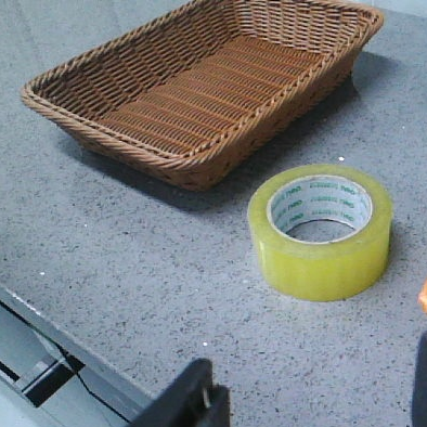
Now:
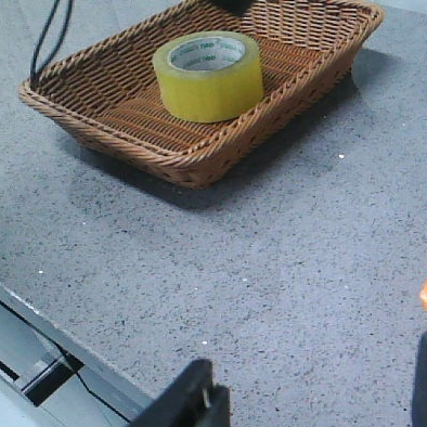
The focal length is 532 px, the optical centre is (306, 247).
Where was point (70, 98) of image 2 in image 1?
[72, 100]
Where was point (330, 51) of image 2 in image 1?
[330, 54]
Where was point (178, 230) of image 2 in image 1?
[179, 232]
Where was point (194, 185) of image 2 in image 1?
[195, 188]
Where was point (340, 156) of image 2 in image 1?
[340, 159]
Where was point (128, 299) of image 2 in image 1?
[129, 301]
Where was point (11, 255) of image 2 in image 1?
[12, 256]
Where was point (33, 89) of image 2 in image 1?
[34, 92]
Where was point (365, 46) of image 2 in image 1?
[365, 49]
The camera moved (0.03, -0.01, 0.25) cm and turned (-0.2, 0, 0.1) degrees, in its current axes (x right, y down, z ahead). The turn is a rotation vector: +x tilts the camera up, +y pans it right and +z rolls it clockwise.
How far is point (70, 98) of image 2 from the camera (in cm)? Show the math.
Same point in image 1: (72, 100)
Lens distortion: small
Corrected for the turn = (72, 100) rotated by (0.2, 0, -0.1) degrees = (72, 98)
Shift in x = 72 - 70 = 2 px, too small to triangulate
Depth by eye ≈ 56.3 cm
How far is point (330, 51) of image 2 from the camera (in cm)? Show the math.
Same point in image 1: (330, 54)
Lens distortion: small
Corrected for the turn = (330, 54) rotated by (0.2, 0, -0.1) degrees = (330, 52)
Shift in y = 52 - 51 = 1 px, too small to triangulate
Depth by eye ≈ 53.9 cm
